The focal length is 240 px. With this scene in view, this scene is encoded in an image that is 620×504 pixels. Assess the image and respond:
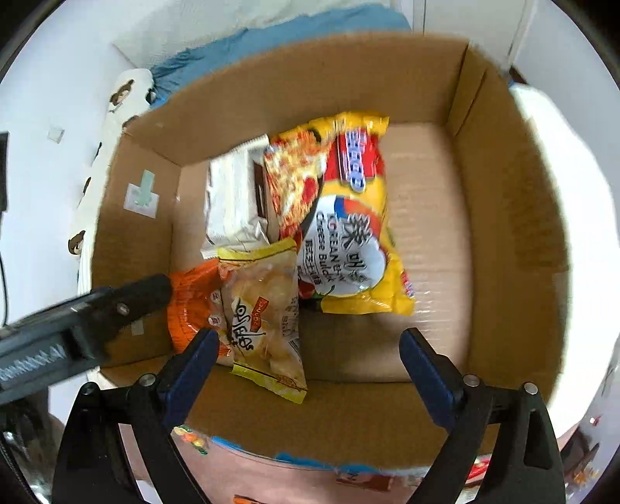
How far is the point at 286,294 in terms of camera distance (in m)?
0.17

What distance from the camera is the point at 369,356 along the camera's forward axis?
0.616ft

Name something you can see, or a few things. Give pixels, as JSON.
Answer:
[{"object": "open cardboard box", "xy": [515, 217]}]

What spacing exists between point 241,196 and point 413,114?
16.8 centimetres

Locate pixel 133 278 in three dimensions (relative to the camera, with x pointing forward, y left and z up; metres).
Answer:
(0.201, 0.193, -0.018)

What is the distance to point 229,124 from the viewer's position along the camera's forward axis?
18.3 centimetres

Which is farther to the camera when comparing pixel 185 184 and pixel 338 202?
pixel 185 184

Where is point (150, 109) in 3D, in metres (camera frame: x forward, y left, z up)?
(0.139, 0.143, 0.134)

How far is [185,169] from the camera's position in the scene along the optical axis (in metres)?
0.25

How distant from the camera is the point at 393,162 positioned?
0.19 m

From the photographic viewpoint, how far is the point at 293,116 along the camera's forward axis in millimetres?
179

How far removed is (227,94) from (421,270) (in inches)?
8.29

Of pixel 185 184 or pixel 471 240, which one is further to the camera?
pixel 185 184

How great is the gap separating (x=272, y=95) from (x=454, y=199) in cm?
17.2

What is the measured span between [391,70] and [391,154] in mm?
80

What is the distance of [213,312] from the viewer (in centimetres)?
20.4

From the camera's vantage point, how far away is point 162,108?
0.14 metres
